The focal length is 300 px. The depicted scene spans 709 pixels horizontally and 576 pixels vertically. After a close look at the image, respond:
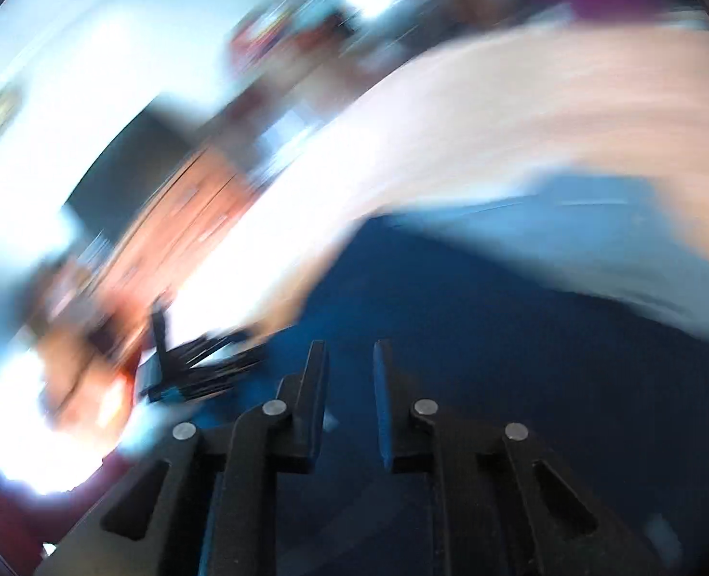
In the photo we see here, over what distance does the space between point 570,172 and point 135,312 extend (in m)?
1.510

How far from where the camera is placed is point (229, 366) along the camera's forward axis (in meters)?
0.332

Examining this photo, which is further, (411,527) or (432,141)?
(432,141)

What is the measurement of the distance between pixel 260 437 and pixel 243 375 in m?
0.288

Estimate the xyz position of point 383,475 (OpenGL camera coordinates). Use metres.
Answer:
(0.019, -0.122, -0.167)

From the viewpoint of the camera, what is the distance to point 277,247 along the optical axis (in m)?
0.485

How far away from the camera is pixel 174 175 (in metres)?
1.066

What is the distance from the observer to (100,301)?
3.326ft

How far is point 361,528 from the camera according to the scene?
0.149 meters

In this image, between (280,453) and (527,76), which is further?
(527,76)

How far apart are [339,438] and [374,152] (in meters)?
0.460

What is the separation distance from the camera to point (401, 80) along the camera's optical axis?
737 millimetres

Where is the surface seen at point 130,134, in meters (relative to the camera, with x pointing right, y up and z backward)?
(-1.194, 0.823, -1.101)

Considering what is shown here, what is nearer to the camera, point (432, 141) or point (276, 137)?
point (432, 141)

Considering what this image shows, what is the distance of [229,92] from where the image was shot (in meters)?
1.413

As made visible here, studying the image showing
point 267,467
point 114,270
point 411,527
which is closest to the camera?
point 267,467

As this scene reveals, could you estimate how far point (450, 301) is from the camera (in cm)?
22.1

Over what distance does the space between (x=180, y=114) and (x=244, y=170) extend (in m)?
0.519

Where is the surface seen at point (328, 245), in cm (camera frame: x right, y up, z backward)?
(-3.3, 5.6, -39.0)

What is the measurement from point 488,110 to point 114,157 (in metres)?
1.669

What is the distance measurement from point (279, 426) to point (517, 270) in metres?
0.196

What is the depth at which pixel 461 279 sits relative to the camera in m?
0.227

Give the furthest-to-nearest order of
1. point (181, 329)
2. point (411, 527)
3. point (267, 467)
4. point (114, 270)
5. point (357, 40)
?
point (357, 40)
point (114, 270)
point (181, 329)
point (411, 527)
point (267, 467)
